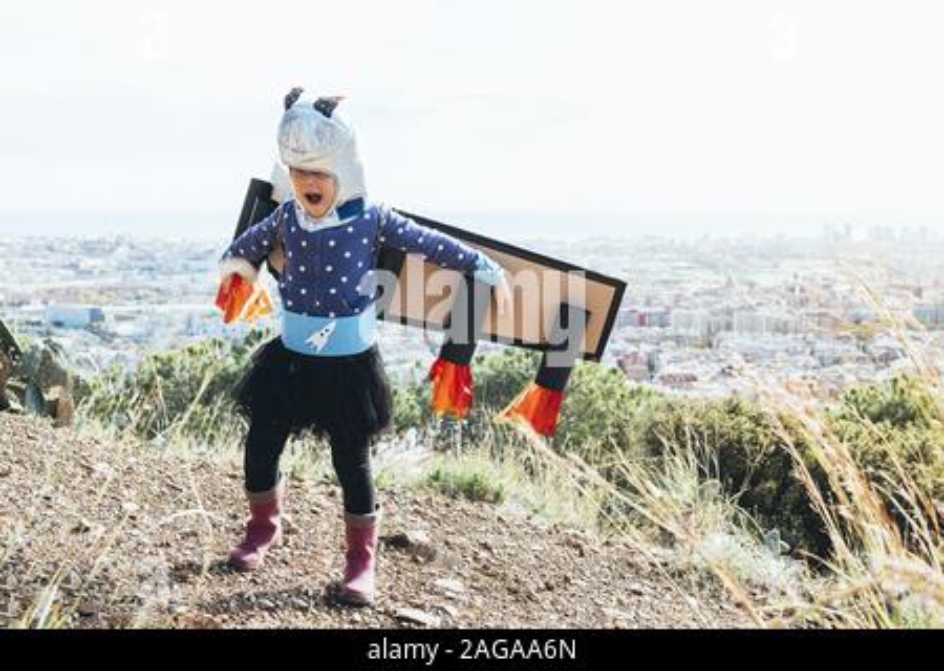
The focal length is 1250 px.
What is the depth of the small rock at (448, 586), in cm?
342.9
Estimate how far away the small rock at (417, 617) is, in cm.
314.1
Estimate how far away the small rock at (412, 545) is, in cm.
367.2
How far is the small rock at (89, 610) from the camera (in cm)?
300.3
